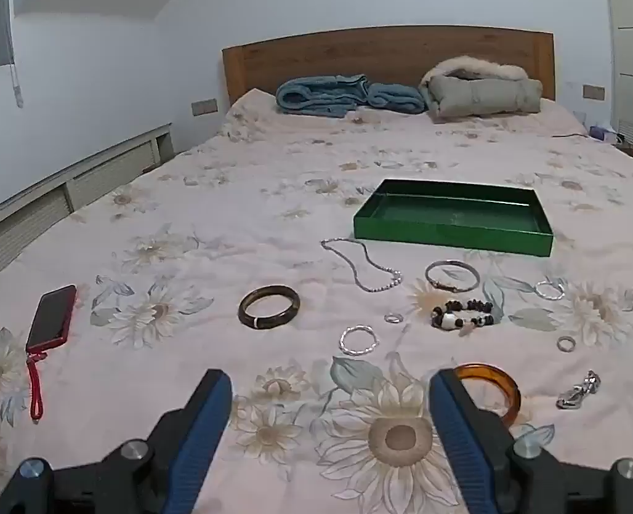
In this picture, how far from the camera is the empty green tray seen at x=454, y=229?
51 cm
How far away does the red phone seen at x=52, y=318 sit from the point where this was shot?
49 cm
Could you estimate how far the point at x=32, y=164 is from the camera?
118 cm
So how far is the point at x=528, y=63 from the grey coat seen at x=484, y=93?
64 cm
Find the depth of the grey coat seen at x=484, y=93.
138 cm
